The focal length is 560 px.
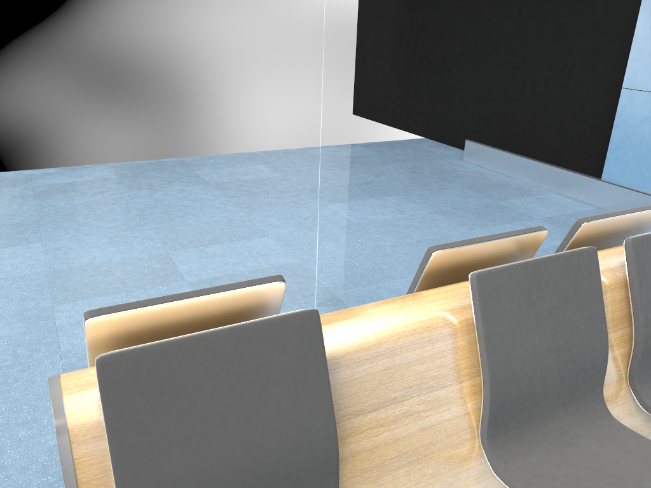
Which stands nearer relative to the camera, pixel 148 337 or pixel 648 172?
pixel 148 337

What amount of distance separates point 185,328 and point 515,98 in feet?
18.6

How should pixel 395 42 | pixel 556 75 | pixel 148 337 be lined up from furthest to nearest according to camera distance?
pixel 395 42, pixel 556 75, pixel 148 337

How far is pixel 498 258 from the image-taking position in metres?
1.87

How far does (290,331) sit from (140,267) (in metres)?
2.53

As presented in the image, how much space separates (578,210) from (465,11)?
9.95 ft

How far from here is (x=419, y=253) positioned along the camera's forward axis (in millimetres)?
3943

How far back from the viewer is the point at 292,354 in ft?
4.19

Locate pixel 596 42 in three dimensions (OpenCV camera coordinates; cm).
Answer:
(252, -187, 525)

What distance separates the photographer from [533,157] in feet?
20.0

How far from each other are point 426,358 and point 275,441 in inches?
19.3

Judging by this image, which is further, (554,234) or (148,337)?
(554,234)

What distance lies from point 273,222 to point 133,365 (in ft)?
10.9

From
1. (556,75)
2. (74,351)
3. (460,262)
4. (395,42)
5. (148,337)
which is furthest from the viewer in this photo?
(395,42)

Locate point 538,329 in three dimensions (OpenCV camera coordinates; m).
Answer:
(0.61, 0.25, 1.62)

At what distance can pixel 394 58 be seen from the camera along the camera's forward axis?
8048mm

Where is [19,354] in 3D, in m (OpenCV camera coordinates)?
(-1.44, 0.52, 2.65)

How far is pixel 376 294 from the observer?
3.34 metres

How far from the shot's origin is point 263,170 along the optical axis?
5834mm

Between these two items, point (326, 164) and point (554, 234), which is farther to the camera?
point (326, 164)

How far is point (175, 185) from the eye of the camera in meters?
5.23

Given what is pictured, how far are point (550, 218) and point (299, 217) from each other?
2105 mm

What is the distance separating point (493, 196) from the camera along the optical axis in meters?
5.26
